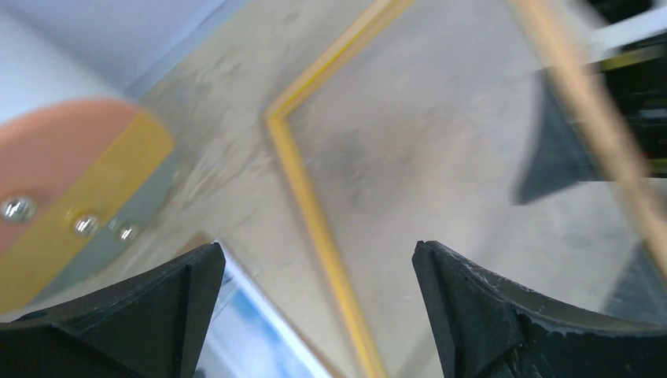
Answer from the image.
Q: How far is the point at column 552, row 78 from where the picture was taken (mm)? Roughly is fine.
A: 268
Q: Tell me which of the point at column 624, row 296 and the point at column 494, row 17 sits nearer to the lens.
A: point at column 624, row 296
Q: Could you estimate how far the point at column 116, row 130 is from the camera (mm)? Roughly is fine.
A: 280
Q: camera to the point at column 625, row 187 distance pls
I need it in mm. Roughly is fine.
A: 238
Q: Quick one: depth of the point at column 394, row 195 (mm)? Roughly is fine.
A: 482
Q: Camera-to-point at column 49, row 20 range (mm)? Roughly is fine.
A: 347
Q: Quick check: how far is the point at column 49, row 20 from the point at column 552, row 78 (mm)? Roughly is fine.
A: 484
